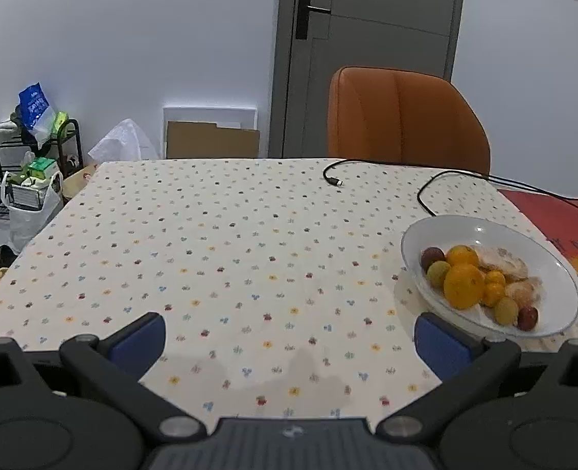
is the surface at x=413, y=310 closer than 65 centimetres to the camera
Yes.
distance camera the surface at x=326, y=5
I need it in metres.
1.534 metres.
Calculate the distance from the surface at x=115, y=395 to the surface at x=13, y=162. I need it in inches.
91.4 inches.
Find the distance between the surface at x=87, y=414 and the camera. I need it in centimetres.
5.8 centimetres.
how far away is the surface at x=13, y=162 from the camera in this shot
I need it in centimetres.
174.0 centimetres.
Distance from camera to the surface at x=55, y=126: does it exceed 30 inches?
Yes.
